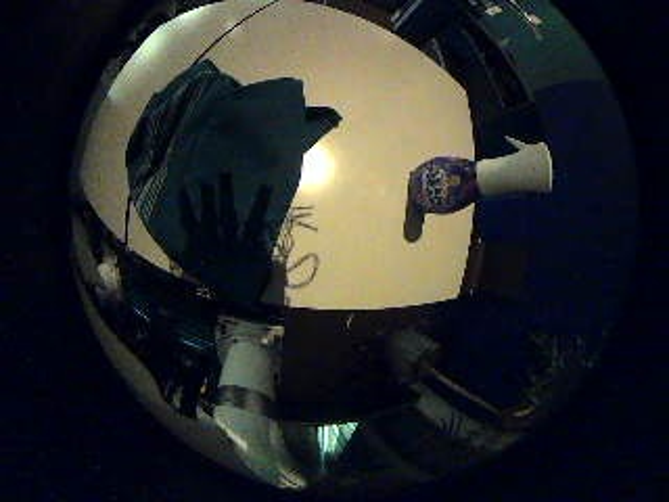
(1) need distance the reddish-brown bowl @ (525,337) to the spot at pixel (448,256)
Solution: Not in view
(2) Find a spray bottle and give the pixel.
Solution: (479,180)
